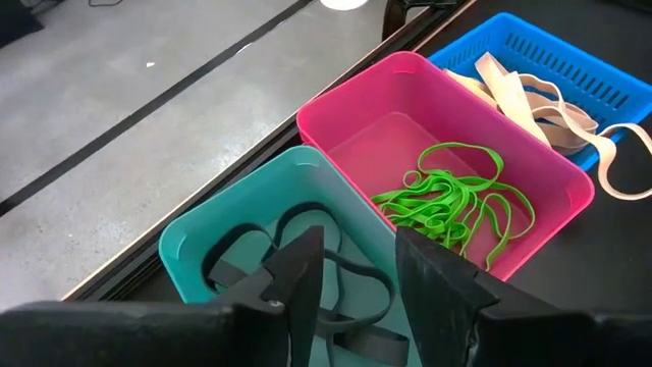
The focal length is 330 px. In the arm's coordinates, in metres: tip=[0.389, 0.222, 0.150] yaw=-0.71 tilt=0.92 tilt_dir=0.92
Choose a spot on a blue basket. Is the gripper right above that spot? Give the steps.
Blue basket: at (598, 88)
Where the gripper would land: (360, 322)
Gap right in the image ≈ 0.217 m
Gap up in the image ≈ 0.184 m
Image right, in the arm's axes = (cos(yaw), sin(yaw)) = (cos(-0.71), sin(-0.71)) = (0.758, -0.652)
Image up, in the arm's axes = (-sin(yaw), cos(yaw)) = (0.652, 0.758)
Move = gap right · image right + gap up · image up = 0.217 · (0.758, -0.652) + 0.184 · (0.652, 0.758) = (0.284, -0.002) m
New position = tip + move = (0.389, 0.222) + (0.284, -0.002) = (0.673, 0.220) m
Distance to move = √(0.284² + (-0.002)²) = 0.284 m
Lined up (within 0.02 m)? 0.284 ≥ 0.02, so no
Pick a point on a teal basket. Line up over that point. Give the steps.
Teal basket: at (300, 178)
Where the gripper would land: (360, 322)
Gap right in the image ≈ -0.042 m
Gap up in the image ≈ 0.105 m
Image right, in the arm's axes = (cos(yaw), sin(yaw)) = (cos(-0.71), sin(-0.71)) = (0.758, -0.652)
Image up, in the arm's axes = (-sin(yaw), cos(yaw)) = (0.652, 0.758)
Move = gap right · image right + gap up · image up = -0.042 · (0.758, -0.652) + 0.105 · (0.652, 0.758) = (0.037, 0.107) m
New position = tip + move = (0.389, 0.222) + (0.037, 0.107) = (0.426, 0.329) m
Distance to move = √(0.037² + 0.107²) = 0.113 m
Lined up before moving (within 0.02 m)? 0.113 ≥ 0.02, so no
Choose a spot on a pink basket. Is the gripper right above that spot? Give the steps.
Pink basket: at (401, 108)
Where the gripper would land: (360, 322)
Gap right in the image ≈ 0.052 m
Gap up in the image ≈ 0.200 m
Image right, in the arm's axes = (cos(yaw), sin(yaw)) = (cos(-0.71), sin(-0.71)) = (0.758, -0.652)
Image up, in the arm's axes = (-sin(yaw), cos(yaw)) = (0.652, 0.758)
Move = gap right · image right + gap up · image up = 0.052 · (0.758, -0.652) + 0.200 · (0.652, 0.758) = (0.170, 0.118) m
New position = tip + move = (0.389, 0.222) + (0.170, 0.118) = (0.559, 0.340) m
Distance to move = √(0.170² + 0.118²) = 0.207 m
Lined up (within 0.02 m)? 0.207 ≥ 0.02, so no
